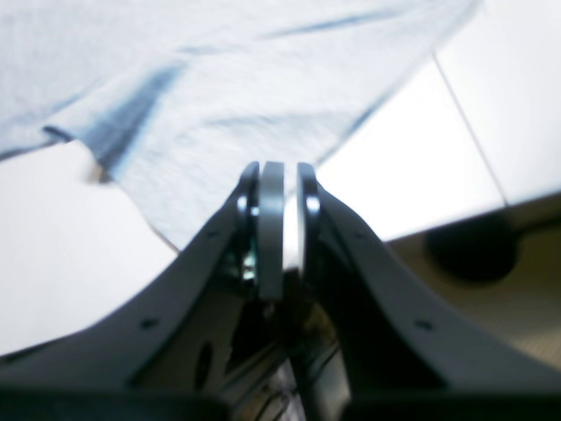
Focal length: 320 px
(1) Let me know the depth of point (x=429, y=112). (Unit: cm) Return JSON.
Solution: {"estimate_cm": 17}
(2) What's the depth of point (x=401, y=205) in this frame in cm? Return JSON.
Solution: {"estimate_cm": 16}
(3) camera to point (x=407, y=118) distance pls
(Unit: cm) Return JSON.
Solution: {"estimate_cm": 17}
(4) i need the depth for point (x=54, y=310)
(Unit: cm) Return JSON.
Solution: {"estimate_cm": 18}
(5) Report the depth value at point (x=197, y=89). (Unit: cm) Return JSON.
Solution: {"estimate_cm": 19}
